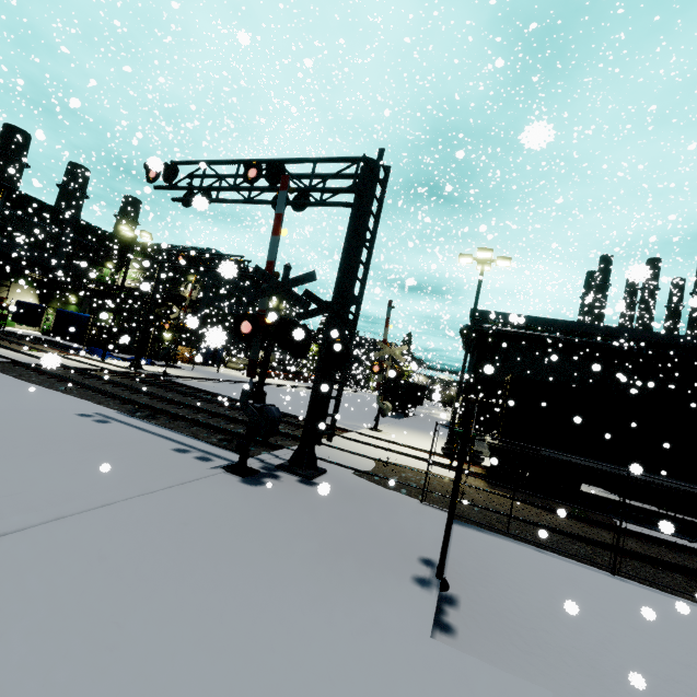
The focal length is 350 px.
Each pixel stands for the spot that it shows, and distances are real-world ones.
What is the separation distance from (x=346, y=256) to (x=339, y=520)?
6.56 metres

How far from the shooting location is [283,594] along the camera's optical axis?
4281mm

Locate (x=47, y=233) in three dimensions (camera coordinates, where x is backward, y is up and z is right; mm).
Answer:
(-42009, 13794, -36121)

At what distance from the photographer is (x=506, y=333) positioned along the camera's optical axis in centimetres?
2871

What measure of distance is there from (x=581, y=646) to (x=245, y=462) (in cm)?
686

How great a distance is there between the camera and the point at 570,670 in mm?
4645

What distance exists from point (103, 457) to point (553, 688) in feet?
30.0

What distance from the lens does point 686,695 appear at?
4.57 meters

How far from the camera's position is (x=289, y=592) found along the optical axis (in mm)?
4351

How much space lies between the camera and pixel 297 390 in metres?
40.4

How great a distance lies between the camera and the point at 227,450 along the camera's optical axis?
10.8m

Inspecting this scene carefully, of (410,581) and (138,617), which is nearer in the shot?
(138,617)

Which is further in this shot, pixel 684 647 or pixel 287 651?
pixel 684 647

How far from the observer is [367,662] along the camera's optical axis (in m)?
3.53

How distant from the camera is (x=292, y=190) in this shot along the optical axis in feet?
29.5

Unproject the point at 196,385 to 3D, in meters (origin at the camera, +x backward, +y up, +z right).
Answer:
(-24.79, -2.64, -10.76)

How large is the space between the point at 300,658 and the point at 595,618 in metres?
5.22

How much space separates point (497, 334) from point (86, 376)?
91.9ft

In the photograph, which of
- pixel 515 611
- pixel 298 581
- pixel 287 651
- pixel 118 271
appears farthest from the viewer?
pixel 118 271

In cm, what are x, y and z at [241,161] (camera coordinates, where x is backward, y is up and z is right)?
(-1115, 596, -341)

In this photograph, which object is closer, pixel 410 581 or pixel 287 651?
pixel 287 651

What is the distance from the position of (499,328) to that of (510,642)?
26.7 m

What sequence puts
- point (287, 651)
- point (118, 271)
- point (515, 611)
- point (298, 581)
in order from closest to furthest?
point (287, 651), point (298, 581), point (515, 611), point (118, 271)
